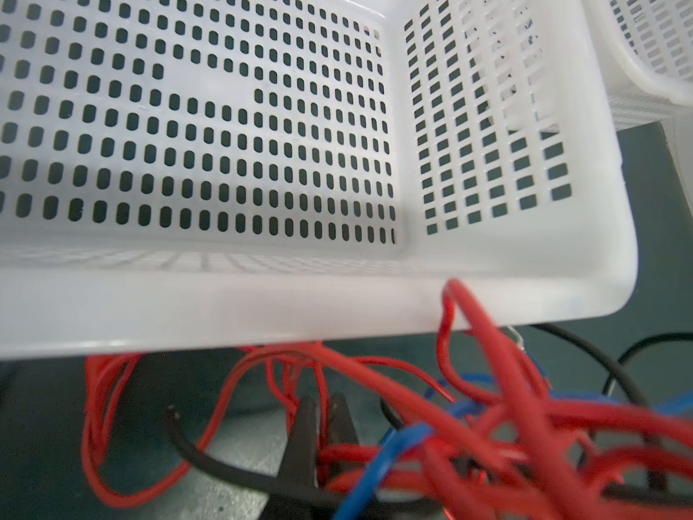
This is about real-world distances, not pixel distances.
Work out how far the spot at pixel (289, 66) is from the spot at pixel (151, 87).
0.088 meters
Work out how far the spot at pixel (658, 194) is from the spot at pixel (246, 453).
0.556 meters
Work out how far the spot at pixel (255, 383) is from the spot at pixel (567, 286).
0.146 meters
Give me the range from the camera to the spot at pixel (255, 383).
0.154 meters
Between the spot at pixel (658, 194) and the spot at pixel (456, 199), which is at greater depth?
the spot at pixel (658, 194)
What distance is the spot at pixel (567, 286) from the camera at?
0.122 meters
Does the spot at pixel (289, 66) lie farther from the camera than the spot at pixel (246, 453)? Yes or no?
yes
